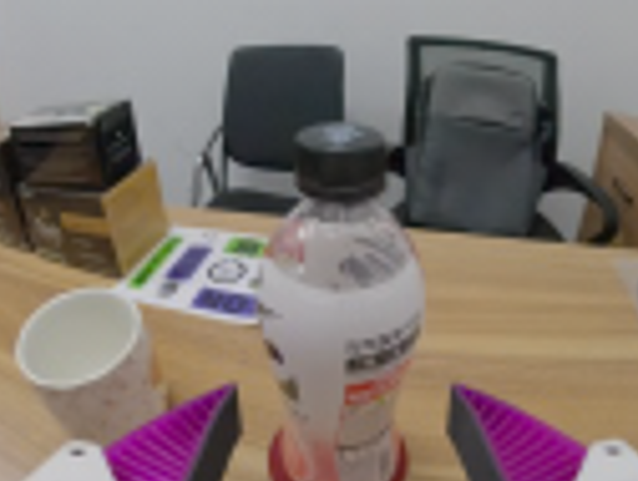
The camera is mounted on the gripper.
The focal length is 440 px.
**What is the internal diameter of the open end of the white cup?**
Roughly 8.4 centimeters.

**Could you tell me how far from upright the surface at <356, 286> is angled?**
Roughly 33°.

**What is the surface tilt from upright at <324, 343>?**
Roughly 8°.

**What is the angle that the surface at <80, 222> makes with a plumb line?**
Roughly 0°.

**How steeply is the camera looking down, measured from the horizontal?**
Roughly 32°.

